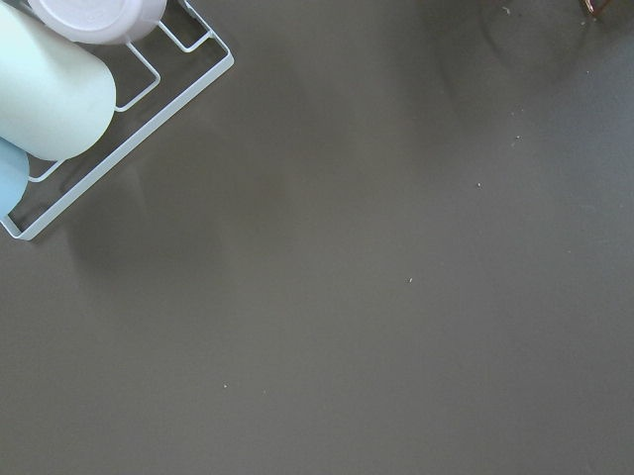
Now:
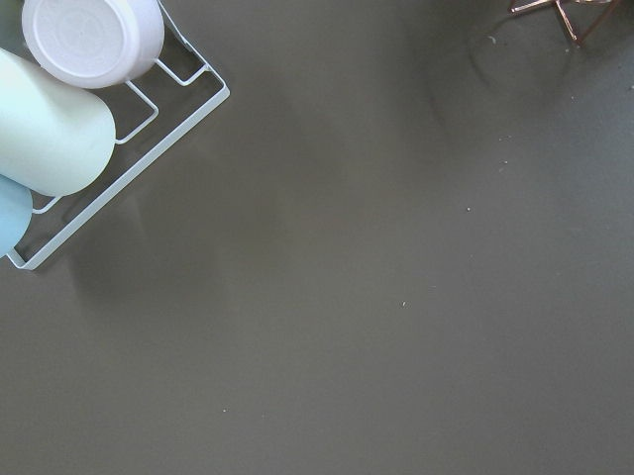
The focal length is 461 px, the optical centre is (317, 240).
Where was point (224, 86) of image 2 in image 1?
[228, 54]
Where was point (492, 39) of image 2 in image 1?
[507, 9]
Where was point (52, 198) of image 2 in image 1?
[49, 165]
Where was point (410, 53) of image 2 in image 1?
[422, 23]
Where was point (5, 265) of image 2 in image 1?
[1, 234]
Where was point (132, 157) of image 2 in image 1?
[132, 126]
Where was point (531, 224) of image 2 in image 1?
[542, 200]
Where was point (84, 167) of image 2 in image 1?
[83, 129]
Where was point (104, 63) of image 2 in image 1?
[105, 16]
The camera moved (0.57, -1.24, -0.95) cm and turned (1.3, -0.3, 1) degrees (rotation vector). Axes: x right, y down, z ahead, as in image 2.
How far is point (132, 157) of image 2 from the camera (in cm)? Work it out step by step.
Same point in image 1: (132, 126)
Lens distortion: small
Without the rotation = (132, 126) rotated by (-1.3, 0.3, -1) degrees = (134, 140)
Disparity in y = 140 - 157 = -17 px
Pixels from centre = 140 - 240 = -100 px
Depth = (focal length * move down - pixels from centre * move ahead) / disparity = (461 * (-1.24) - (-100) * (-0.95)) / (-17) = (-571.64 - 95) / (-17) = -666.64 / (-17) = 39.2 cm
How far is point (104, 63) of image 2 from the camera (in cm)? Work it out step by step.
Same point in image 1: (105, 16)
Lens distortion: small
Without the rotation = (105, 16) rotated by (-1.3, 0.3, -1) degrees = (106, 33)
Disparity in y = 33 - 63 = -30 px
Pixels from centre = 33 - 240 = -207 px
Depth = (focal length * move down - pixels from centre * move ahead) / disparity = (461 * (-1.24) - (-207) * (-0.95)) / (-30) = (-571.64 - 196.65) / (-30) = -768.29 / (-30) = 25.6 cm
